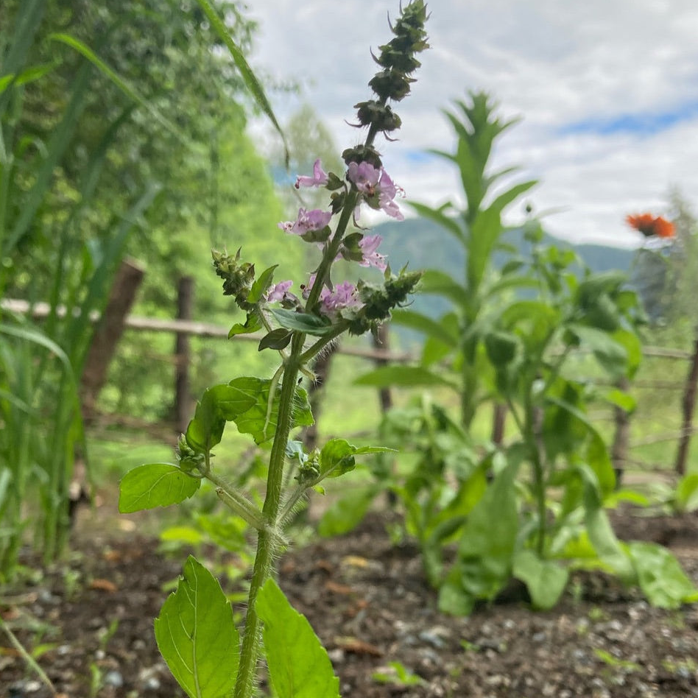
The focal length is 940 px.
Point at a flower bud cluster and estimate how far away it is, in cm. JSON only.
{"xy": [395, 68], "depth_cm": 30.4}
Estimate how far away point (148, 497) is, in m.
0.32
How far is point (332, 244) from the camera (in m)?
0.31
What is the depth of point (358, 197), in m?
0.31
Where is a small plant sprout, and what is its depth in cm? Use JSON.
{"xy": [397, 675], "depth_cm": 55.4}
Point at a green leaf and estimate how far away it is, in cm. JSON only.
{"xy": [199, 640], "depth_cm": 30.9}
